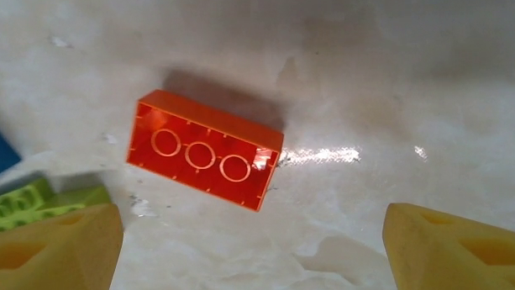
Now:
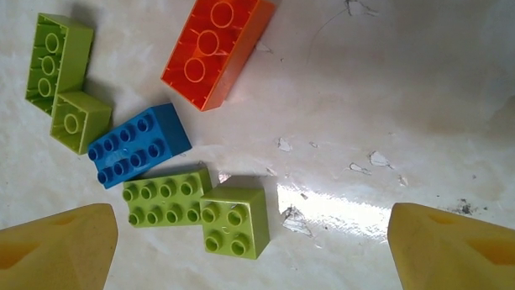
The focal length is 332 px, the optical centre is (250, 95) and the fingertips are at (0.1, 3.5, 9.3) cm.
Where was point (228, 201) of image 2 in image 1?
[64, 206]
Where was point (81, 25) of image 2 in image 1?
out of view
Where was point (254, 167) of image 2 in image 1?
[89, 166]
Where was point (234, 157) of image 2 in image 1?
[68, 160]
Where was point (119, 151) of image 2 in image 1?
out of view
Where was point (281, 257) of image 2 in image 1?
[137, 242]
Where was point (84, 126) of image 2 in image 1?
out of view
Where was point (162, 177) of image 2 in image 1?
out of view
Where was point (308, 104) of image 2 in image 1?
[120, 94]
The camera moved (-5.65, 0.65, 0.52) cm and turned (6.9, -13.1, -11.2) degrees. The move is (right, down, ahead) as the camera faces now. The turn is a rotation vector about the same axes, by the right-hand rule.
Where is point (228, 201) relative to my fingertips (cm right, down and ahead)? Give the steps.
Same point in image 1: (64, 206)
Lens distortion: small
Corrected for the turn = (64, 206) rotated by (-6.9, 13.1, 11.2) degrees = (128, 209)
Disparity in x = 128 − 228 = -100 px
Pixels from centre = 128 − 250 = -122 px
Depth = (focal length × move right − pixels from centre × move ahead) ÷ disparity = (332 × (-5.65) − (-122) × 0.52) ÷ (-100) = (-1875.8 − (-63.44)) ÷ (-100) = -1812.36 ÷ (-100) = 18.1 cm
Right of the camera = (x − centre x) × depth ÷ focal length = (228 − 250) × 18.1 ÷ 332 = -1.2 cm
Down from the camera = (y − centre y) × depth ÷ focal length = (201 − 95) × 18.1 ÷ 332 = 5.8 cm
From the fingertips = (right, down, depth) − fingertips = (-1.2, 5.8, 18.1) − (0.1, 3.5, 9.3) = (-1.3, 2.3, 8.8) cm
Is that point where the fingertips would close? no
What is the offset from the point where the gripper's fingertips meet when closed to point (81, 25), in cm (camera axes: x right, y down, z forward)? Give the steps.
Same point in image 1: out of view, so can't triangulate
Estimated depth ≈ 22.5 cm
Right of the camera ≈ -11.6 cm
Down from the camera ≈ -4.8 cm
From the fingertips = (right, down, depth) − fingertips = (-11.6, -4.8, 22.5) − (0.1, 3.5, 9.3) = (-11.7, -8.3, 13.2) cm
Is that point where the fingertips would close? no
